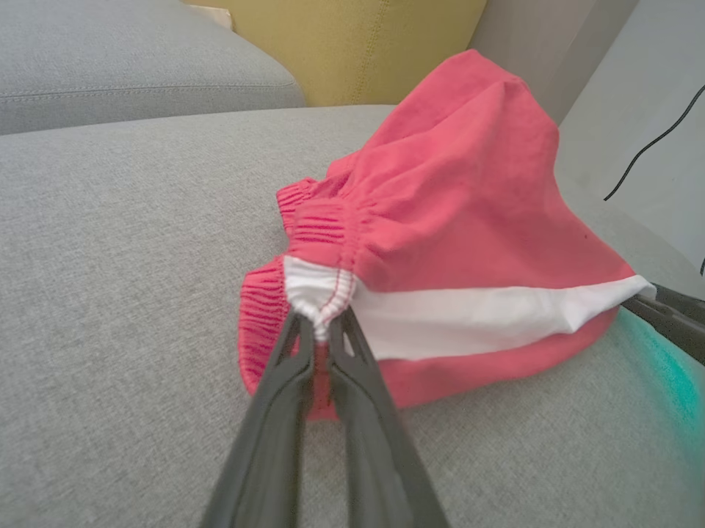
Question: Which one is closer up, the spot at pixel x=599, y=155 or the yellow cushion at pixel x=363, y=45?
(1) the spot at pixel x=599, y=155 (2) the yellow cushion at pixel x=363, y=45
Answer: 2

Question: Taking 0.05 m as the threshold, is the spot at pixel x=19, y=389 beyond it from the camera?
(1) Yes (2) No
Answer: 1

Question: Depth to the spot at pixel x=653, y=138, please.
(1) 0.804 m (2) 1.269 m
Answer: 1

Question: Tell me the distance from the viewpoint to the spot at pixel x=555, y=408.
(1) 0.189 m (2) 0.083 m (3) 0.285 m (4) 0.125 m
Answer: 1

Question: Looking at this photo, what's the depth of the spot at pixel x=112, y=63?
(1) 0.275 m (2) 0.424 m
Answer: 2

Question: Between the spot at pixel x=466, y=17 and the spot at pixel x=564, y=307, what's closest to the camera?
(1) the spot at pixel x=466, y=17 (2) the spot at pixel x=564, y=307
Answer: 2

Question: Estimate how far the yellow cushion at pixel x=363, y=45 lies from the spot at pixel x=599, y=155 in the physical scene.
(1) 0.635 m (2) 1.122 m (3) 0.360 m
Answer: 1

